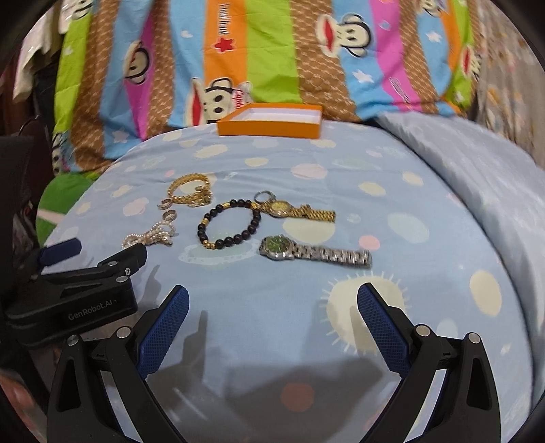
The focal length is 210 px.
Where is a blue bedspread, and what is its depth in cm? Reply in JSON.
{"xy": [273, 355], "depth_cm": 11.4}
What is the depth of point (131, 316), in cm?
13.2
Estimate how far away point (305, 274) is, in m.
0.156
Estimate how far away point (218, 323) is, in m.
0.130
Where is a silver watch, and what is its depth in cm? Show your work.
Pixel: (277, 246)
Edges: (260, 245), (370, 254)
Apparent span = √((370 − 260)² + (254 − 245)²) = 110 px
Physical span ≈ 9.1 cm
Depth = focal length × physical span ÷ apparent span = 210 × 9.1 ÷ 110 = 17.4 cm
